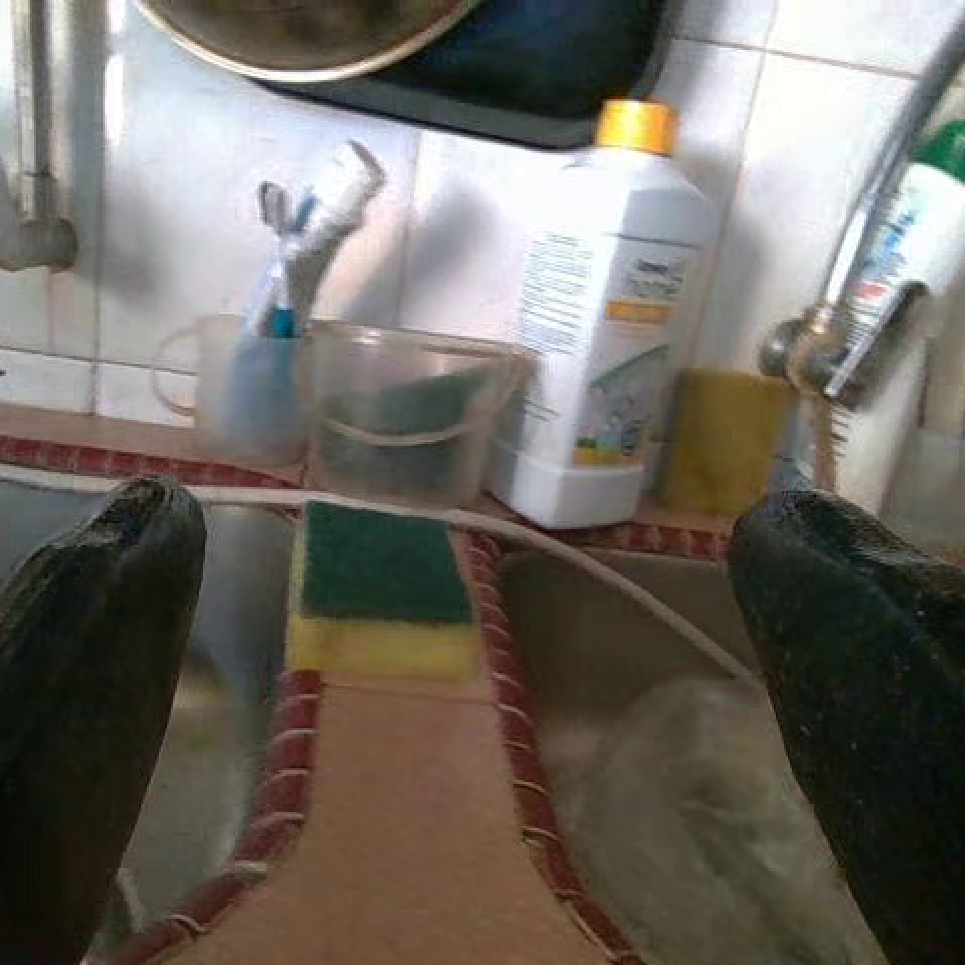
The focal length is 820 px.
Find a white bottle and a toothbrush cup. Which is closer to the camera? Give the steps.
White bottle: at (608, 320), depth ≈ 41.4 cm
Toothbrush cup: at (236, 382), depth ≈ 46.2 cm
Compare the depths: 41.4 < 46.2
Closer: white bottle
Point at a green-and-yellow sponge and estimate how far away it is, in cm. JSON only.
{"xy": [374, 586], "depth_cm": 31.0}
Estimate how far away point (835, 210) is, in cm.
49.3
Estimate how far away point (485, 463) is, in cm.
45.0
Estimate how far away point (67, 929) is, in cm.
6.6
